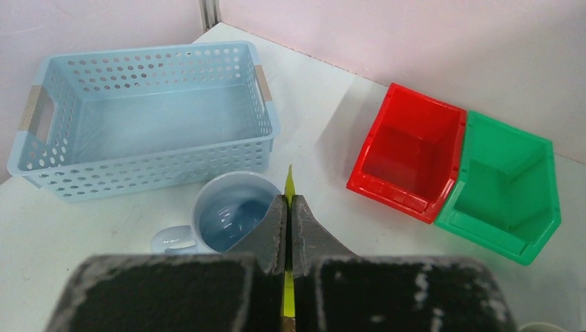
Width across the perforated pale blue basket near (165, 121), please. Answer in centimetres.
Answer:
~29.7 cm
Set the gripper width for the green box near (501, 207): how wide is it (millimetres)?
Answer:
~123 mm
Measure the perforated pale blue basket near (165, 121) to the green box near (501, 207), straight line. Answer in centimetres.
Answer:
~52.9 cm
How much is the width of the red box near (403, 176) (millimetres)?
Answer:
~121 mm
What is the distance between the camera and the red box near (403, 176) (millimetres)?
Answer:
~453 mm
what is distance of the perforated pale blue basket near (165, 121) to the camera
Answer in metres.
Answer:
~0.469 m
